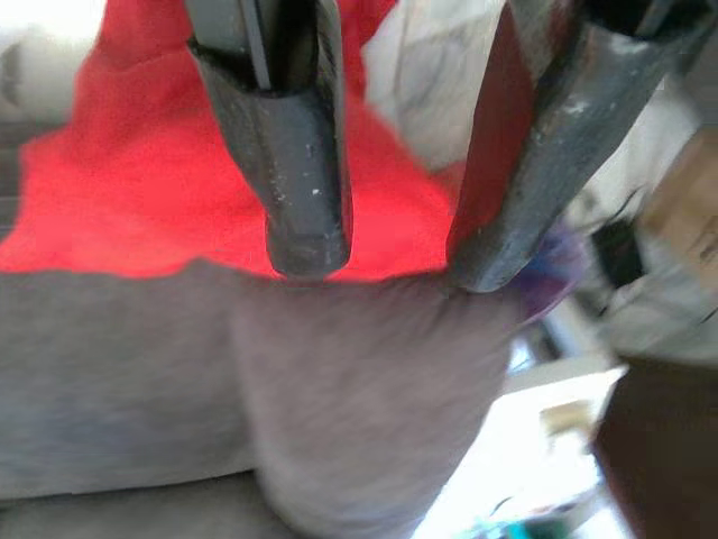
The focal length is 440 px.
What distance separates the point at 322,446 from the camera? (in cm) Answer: 49.7 cm
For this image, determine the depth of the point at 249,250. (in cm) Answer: 34.3 cm
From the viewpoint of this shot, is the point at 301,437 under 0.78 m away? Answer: Yes
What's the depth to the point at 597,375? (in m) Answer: 0.879 m
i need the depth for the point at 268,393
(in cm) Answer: 48.0 cm
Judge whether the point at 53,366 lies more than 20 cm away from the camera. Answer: Yes
